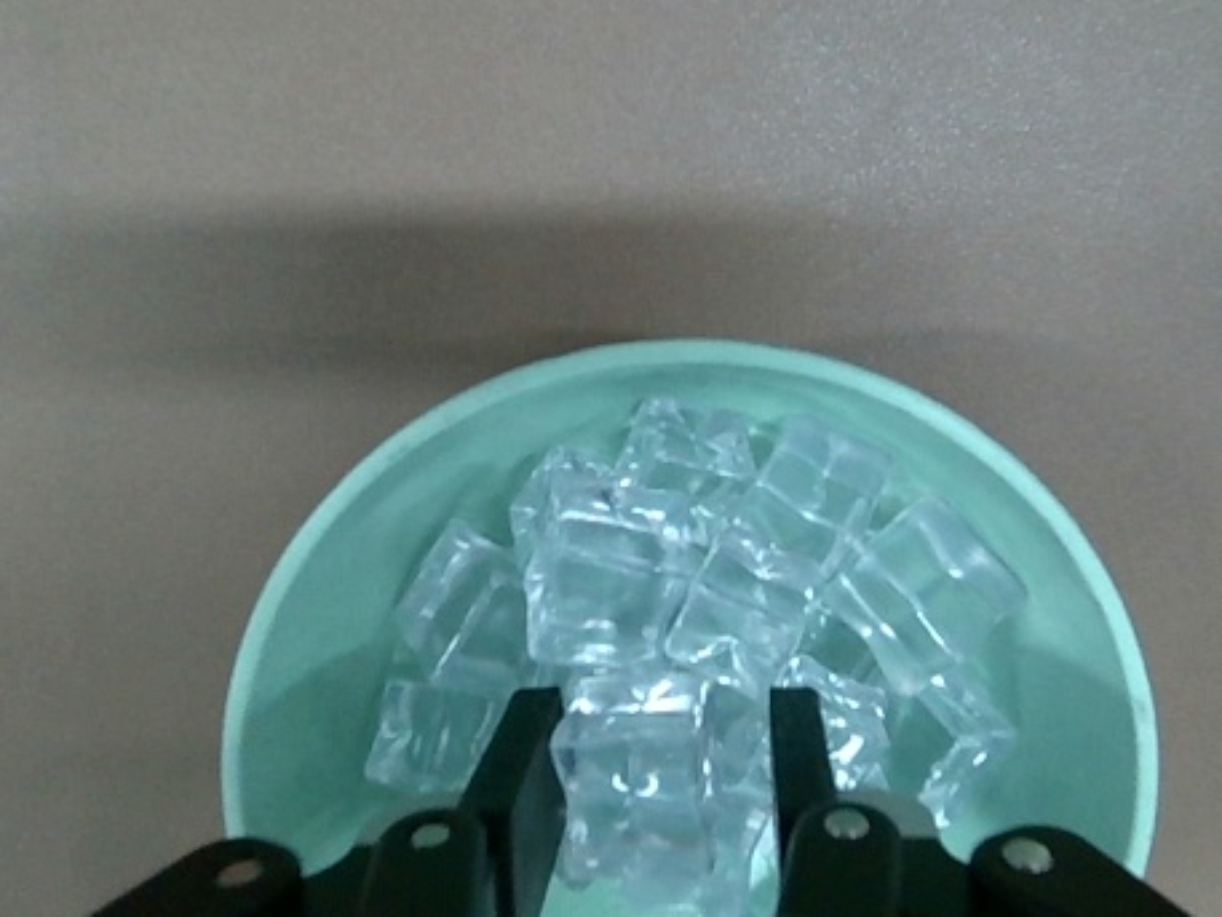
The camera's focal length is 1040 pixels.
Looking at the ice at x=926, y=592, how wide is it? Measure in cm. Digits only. 2.6
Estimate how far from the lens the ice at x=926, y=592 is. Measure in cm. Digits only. 17.3
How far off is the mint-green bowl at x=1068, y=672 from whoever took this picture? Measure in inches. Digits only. 6.3
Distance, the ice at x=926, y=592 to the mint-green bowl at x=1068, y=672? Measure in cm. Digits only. 2.5
